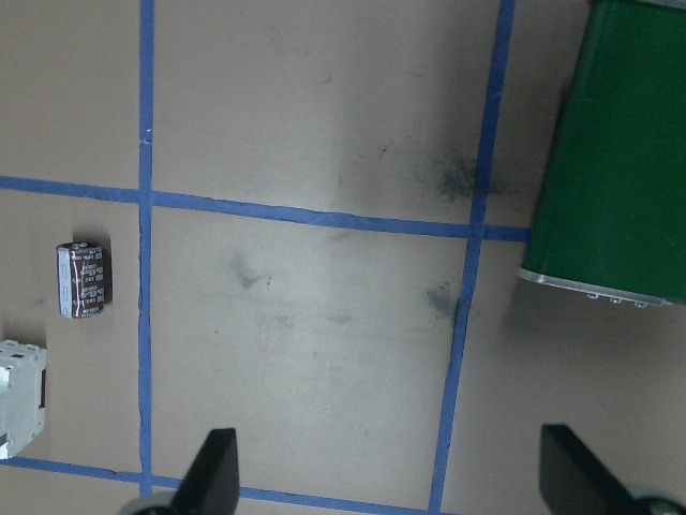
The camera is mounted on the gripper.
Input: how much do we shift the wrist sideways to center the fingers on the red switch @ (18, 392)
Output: Left: 0.258 m
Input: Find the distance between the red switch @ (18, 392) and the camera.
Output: 0.371 m
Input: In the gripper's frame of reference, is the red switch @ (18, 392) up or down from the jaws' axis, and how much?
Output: Down: 0.064 m
